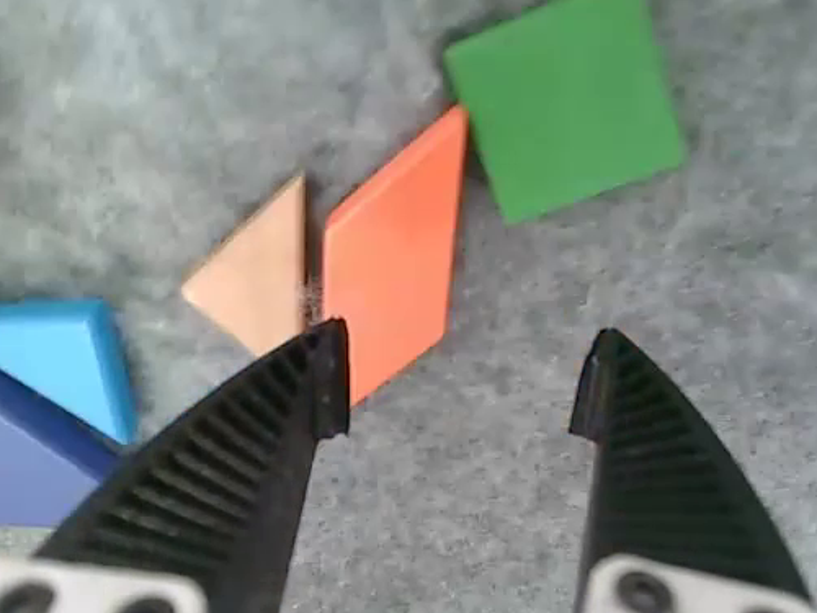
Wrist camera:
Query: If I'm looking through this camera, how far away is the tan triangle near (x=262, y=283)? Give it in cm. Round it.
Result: It's roughly 15 cm from the lens.
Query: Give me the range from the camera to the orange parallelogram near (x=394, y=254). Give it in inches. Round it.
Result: That's 6 in.
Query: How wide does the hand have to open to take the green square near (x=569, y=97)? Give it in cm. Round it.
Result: It's about 4 cm across.
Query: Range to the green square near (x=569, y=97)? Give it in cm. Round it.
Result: Estimated at 14 cm.
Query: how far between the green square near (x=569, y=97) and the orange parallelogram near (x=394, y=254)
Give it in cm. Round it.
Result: ~4 cm
